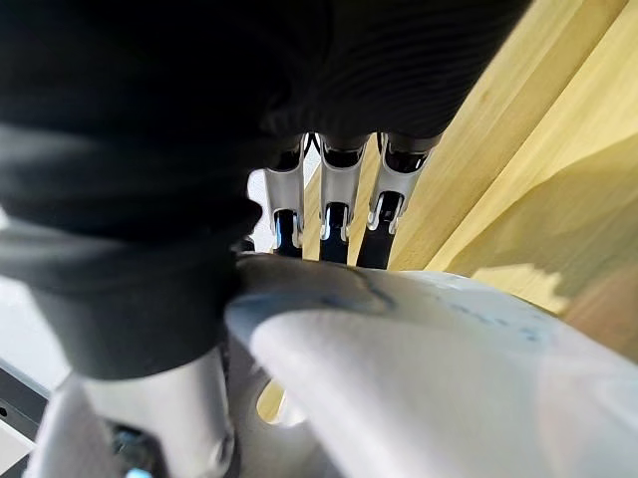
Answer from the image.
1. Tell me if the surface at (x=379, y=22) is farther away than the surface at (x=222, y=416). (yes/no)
no
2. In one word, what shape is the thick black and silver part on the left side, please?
Cylindrical
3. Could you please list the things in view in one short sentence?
A black and silver robot hand, a smooth whitish object with bluish marks, and a light wooden surface are in view.
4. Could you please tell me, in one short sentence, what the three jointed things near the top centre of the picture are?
They are the black and silver fingers of a robot hand.
